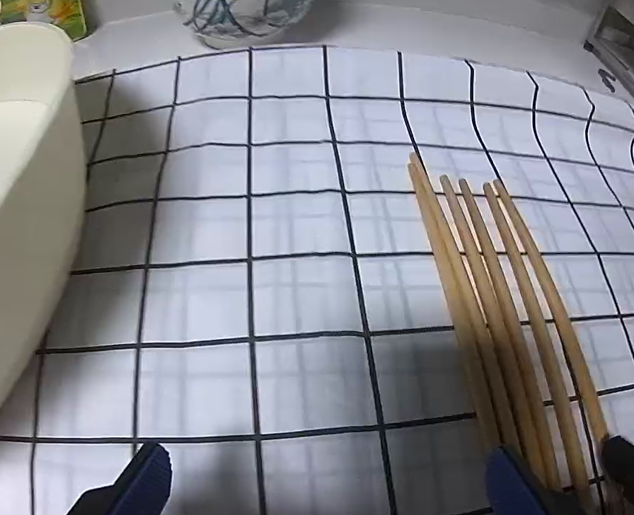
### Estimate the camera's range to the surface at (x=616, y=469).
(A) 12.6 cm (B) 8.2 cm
A

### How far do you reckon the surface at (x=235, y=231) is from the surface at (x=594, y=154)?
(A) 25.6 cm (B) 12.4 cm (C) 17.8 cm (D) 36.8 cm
A

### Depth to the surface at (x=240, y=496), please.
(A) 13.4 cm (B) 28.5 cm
A

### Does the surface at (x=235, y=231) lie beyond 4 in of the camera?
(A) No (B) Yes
B

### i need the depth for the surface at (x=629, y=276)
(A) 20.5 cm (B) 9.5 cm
A

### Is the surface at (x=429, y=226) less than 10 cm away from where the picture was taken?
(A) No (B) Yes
A

